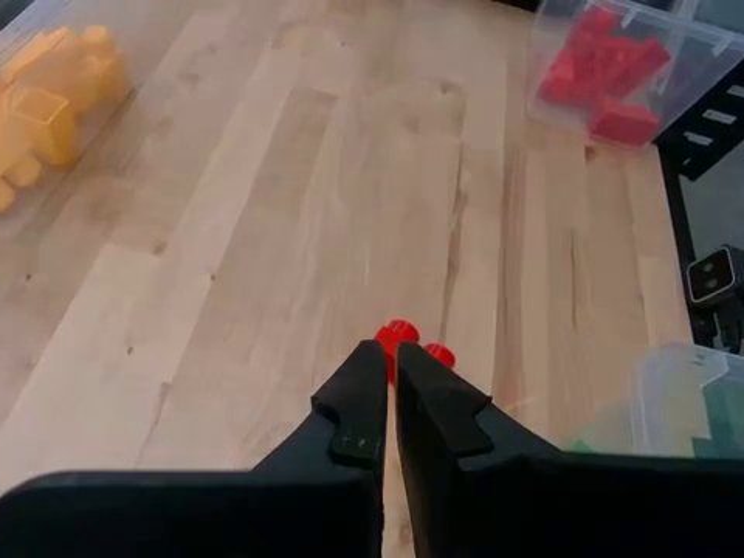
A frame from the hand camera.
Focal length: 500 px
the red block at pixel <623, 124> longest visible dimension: 74 mm
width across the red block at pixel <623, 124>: 42 mm
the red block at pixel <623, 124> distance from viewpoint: 557 mm
